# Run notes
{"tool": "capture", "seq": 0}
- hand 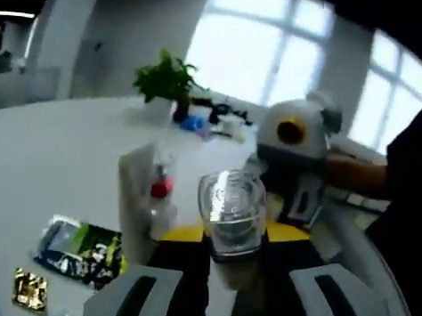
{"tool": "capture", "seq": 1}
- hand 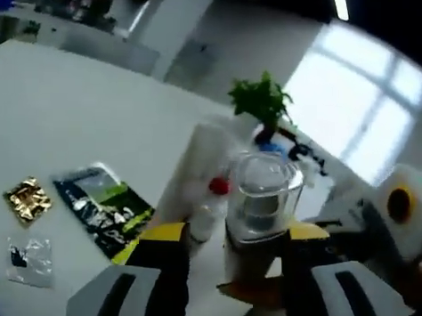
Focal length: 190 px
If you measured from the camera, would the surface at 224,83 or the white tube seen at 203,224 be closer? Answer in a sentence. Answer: In this photo, of the surface at 224,83 and the white tube seen at 203,224, the one closer to the camera is the white tube seen at 203,224.
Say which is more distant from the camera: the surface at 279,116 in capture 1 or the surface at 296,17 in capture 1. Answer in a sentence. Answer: Out of the surface at 279,116 in capture 1 and the surface at 296,17 in capture 1, the one further from the camera is the surface at 296,17 in capture 1.
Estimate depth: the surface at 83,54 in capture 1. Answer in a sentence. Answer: From the lens, the surface at 83,54 in capture 1 is about 0.82 metres away.
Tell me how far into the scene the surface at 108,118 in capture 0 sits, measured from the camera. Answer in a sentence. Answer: The range from the camera to the surface at 108,118 in capture 0 is 0.80 metres.
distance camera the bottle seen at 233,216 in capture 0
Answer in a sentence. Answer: The camera depth at the bottle seen at 233,216 in capture 0 is 0.08 metres.
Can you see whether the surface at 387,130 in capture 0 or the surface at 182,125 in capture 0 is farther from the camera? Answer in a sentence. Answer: When the surface at 387,130 in capture 0 and the surface at 182,125 in capture 0 are compared by camera distance, the farther is the surface at 387,130 in capture 0.
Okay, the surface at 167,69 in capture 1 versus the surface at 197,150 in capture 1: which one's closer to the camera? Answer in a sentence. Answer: Comparing how far the surface at 167,69 in capture 1 and the surface at 197,150 in capture 1 are from the camera, the nearer is the surface at 197,150 in capture 1.
